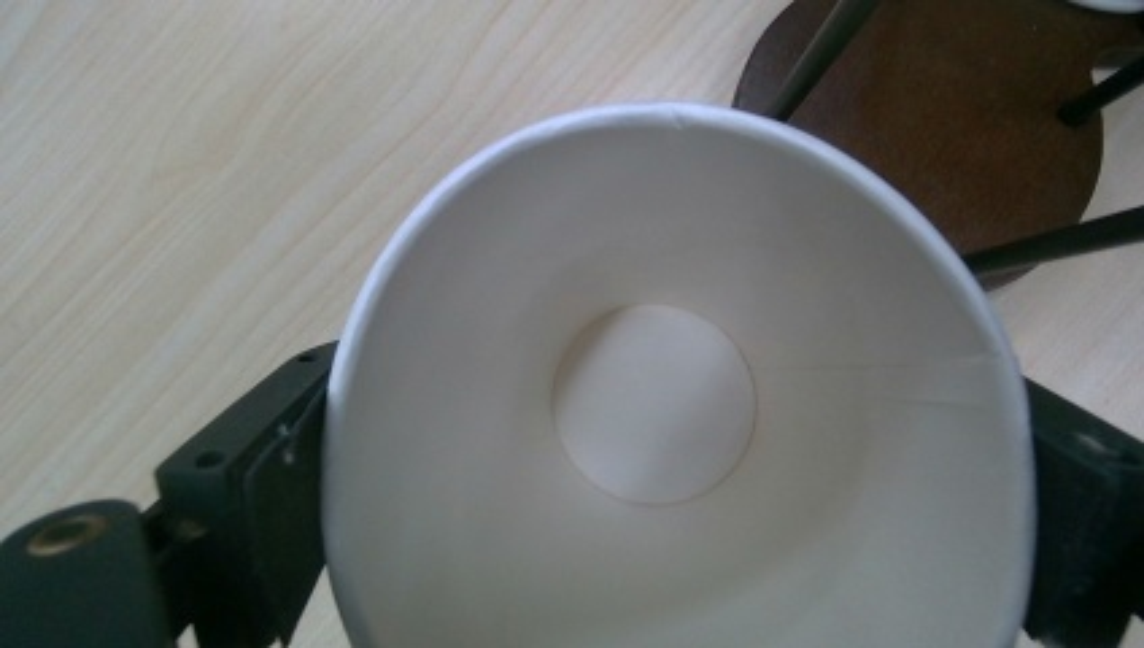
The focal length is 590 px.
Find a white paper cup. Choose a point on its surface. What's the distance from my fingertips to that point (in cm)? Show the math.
Where the fingertips would meet: at (622, 363), depth ≈ 11.4 cm
White paper cup: at (678, 425), depth ≈ 13.6 cm
Ahead = object depth - fingertip depth = 13.6 - 11.4 = 2.2 cm
Right of the fingertips ≈ 1.5 cm
Down from the fingertips ≈ 1.6 cm
Distance = sqrt(ahead^2 + right^2 + down^2) = sqrt(2.2^2 + 1.5^2 + 1.6^2) = 3.1 cm
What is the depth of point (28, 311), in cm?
19.0
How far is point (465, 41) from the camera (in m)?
0.19
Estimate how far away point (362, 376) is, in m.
0.07
